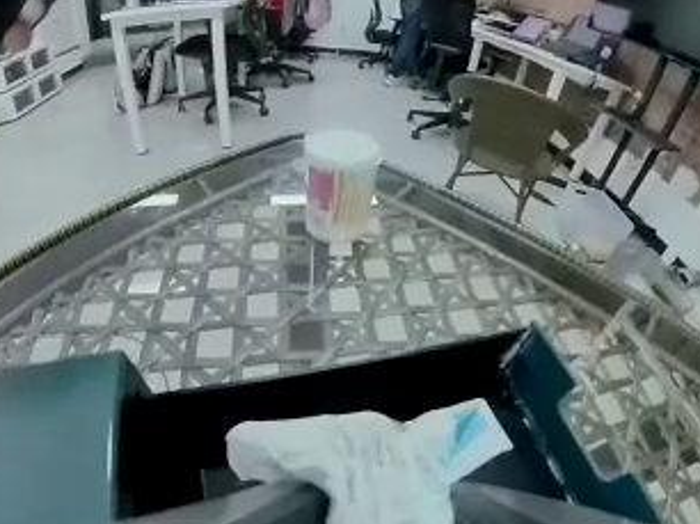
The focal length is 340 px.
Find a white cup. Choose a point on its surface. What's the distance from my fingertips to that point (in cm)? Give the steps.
Where the fingertips would meet: at (371, 476), depth ≈ 10.7 cm
White cup: at (337, 188), depth ≈ 23.2 cm
Ahead = object depth − fingertip depth = 23.2 − 10.7 = 12.5 cm
Right of the fingertips ≈ -3.2 cm
Down from the fingertips ≈ -14.1 cm
Straight-line distance = √(ahead² + right² + down²) = √(12.5² + (-3.2)² + (-14.1)²) = 19.1 cm
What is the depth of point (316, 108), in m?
2.337
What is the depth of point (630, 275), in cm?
127.9
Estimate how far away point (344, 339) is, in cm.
22.7
